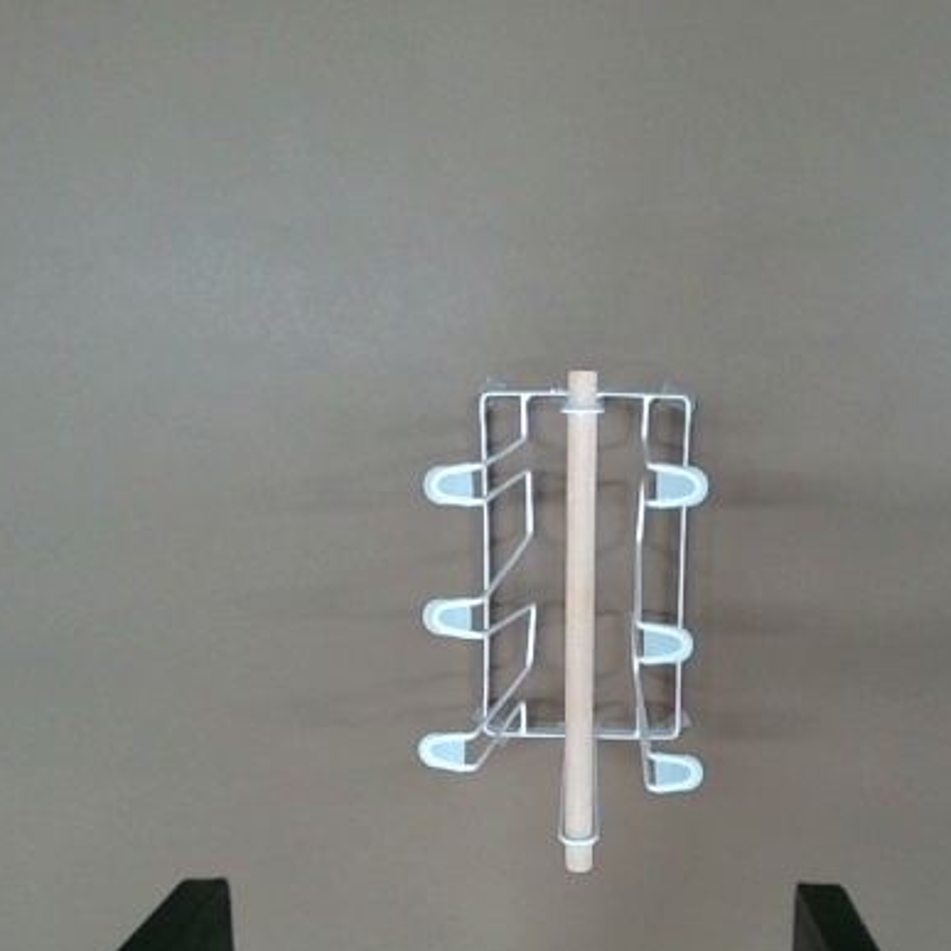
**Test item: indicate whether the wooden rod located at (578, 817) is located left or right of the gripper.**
Right, that's it.

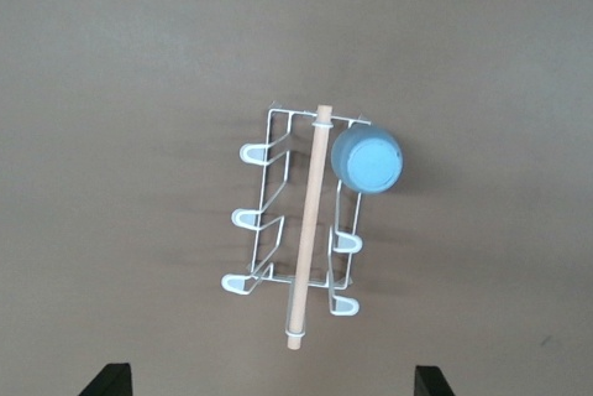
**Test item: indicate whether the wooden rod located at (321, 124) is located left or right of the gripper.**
Right, that's it.

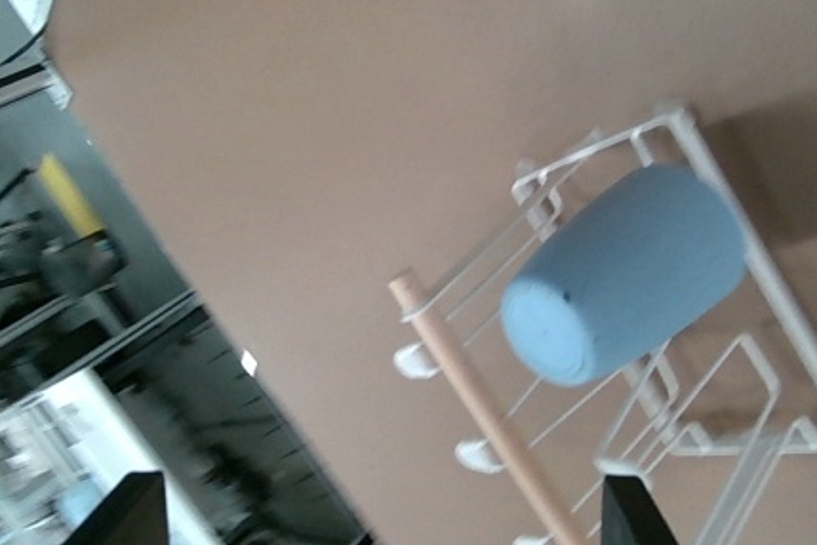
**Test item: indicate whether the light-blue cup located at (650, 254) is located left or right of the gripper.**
Right, that's it.

